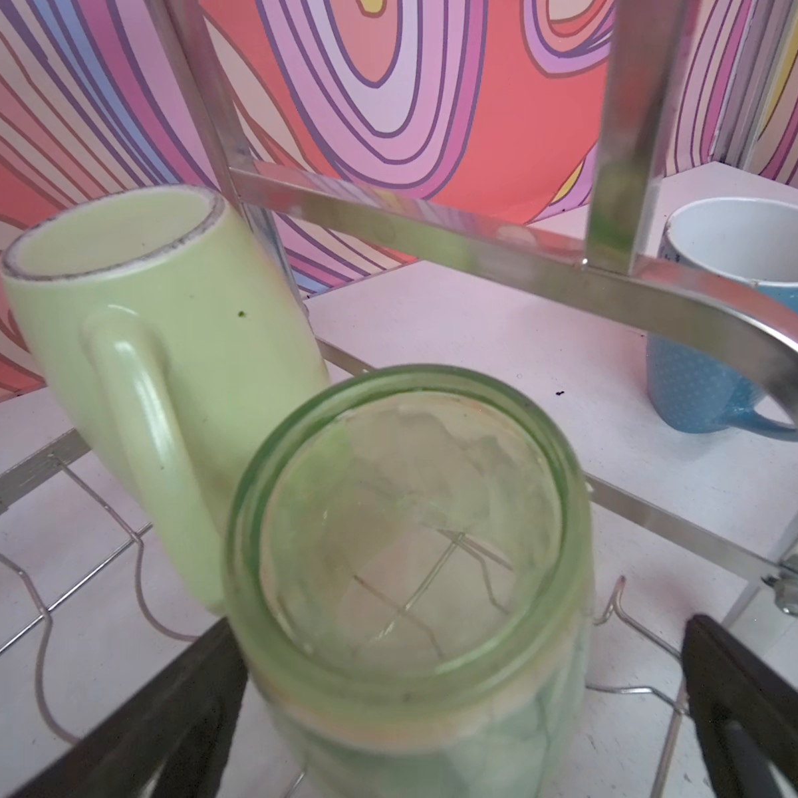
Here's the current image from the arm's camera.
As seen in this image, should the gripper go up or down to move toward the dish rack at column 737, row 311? Up.
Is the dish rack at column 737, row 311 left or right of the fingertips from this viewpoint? Right.
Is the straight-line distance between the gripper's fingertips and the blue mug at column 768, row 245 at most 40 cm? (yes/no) Yes.
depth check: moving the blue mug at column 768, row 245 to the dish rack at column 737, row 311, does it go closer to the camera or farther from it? Closer.
